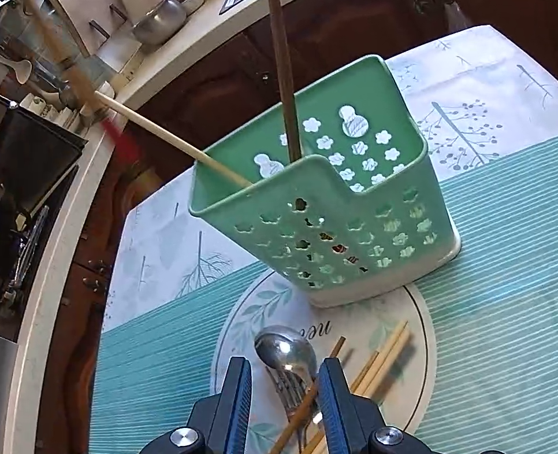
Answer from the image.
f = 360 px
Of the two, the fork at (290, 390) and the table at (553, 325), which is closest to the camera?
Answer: table
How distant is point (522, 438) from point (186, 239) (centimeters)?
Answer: 50.1
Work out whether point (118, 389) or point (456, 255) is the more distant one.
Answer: point (118, 389)
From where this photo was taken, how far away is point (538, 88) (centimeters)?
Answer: 31.3
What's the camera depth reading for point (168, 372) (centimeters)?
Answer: 41.2
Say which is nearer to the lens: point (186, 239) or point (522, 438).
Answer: point (522, 438)
